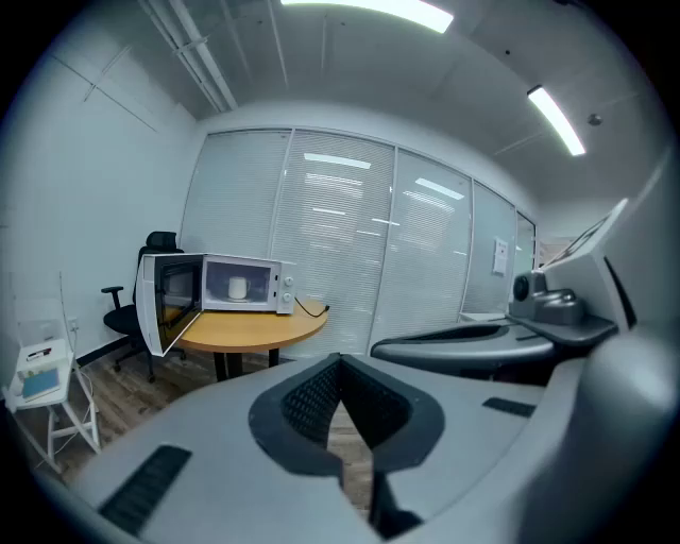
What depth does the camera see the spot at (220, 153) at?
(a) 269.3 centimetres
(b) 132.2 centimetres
(b) 132.2 centimetres
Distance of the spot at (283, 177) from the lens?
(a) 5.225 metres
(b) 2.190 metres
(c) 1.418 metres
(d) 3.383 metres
(c) 1.418 metres
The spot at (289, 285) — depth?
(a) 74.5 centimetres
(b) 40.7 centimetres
(a) 74.5 centimetres
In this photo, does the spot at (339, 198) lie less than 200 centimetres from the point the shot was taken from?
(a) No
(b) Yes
(b) Yes
